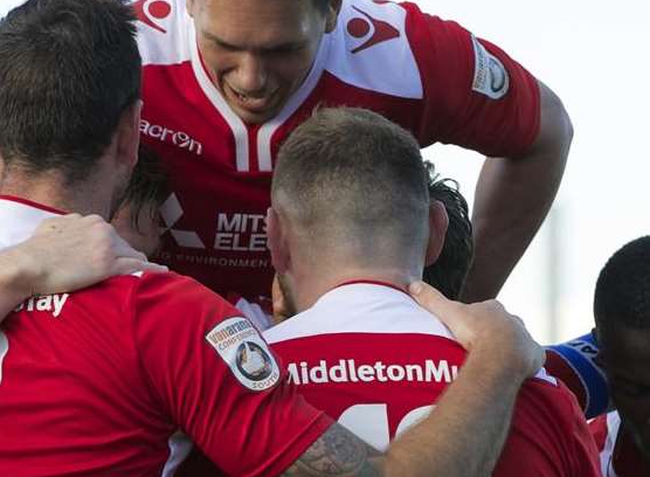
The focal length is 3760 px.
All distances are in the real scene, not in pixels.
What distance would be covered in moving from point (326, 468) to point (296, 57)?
2722 millimetres

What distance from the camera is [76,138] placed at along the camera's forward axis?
7755mm

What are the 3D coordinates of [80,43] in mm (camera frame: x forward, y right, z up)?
(7830, -510, 405)

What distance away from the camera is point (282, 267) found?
27.2ft

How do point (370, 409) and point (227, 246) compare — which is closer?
point (370, 409)

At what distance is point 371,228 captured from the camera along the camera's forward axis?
806cm

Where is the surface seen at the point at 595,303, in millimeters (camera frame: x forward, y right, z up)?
(9922, 713, -171)

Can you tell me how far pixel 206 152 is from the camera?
10.4 metres

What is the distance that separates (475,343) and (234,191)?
2.86m

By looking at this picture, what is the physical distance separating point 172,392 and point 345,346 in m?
0.54

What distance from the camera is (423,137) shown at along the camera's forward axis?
10.8 m

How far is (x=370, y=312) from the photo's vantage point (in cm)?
778

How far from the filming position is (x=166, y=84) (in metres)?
10.4

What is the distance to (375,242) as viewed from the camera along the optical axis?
806cm

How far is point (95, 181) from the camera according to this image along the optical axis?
790 centimetres

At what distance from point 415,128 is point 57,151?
9.85 feet

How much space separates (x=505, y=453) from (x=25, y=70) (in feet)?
4.16

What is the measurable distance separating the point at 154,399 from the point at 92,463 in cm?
19

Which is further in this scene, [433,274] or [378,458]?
[433,274]

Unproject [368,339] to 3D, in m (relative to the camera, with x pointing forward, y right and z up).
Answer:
(7.71, 0.09, -0.21)

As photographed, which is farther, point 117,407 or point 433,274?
point 433,274
